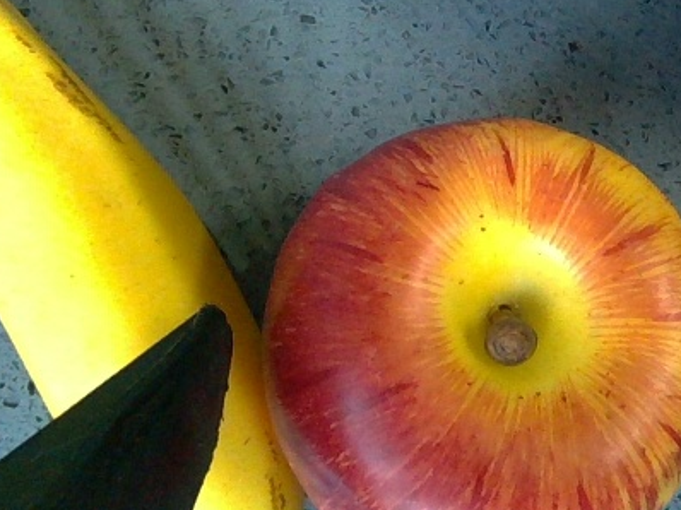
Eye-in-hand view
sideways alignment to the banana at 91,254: Left by 6.8 cm.
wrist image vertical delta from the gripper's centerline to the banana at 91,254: Up by 0.1 cm.
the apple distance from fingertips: 0.3 cm.
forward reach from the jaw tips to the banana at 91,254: 1.8 cm.
